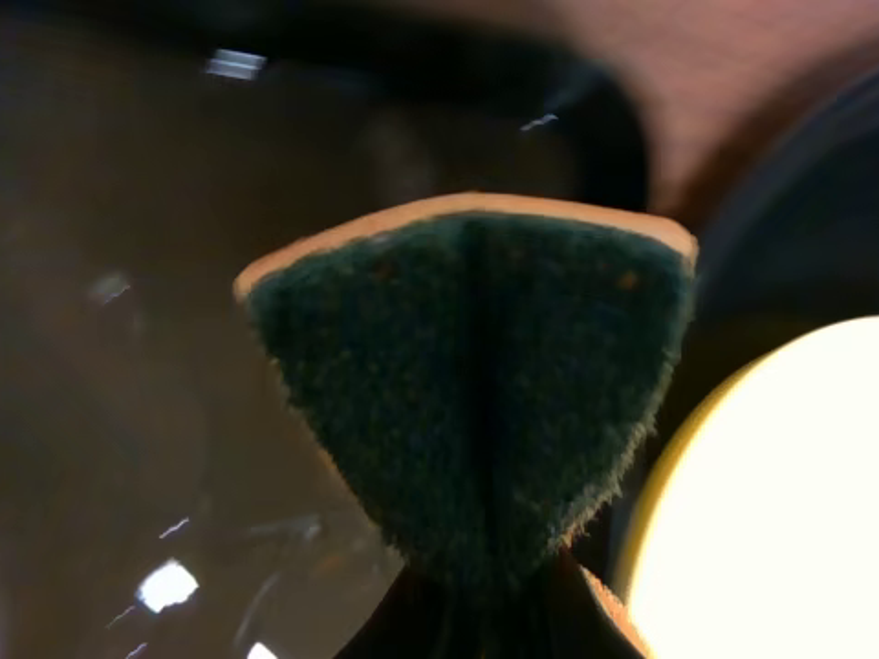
[request] Alignment to the green sponge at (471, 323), two components please: lateral and vertical. Use cm.
[reply] 0.1 left, 4.2 up
[request] How far away from the viewer does the green sponge sit? Use cm. Number only.
[reply] 7.1
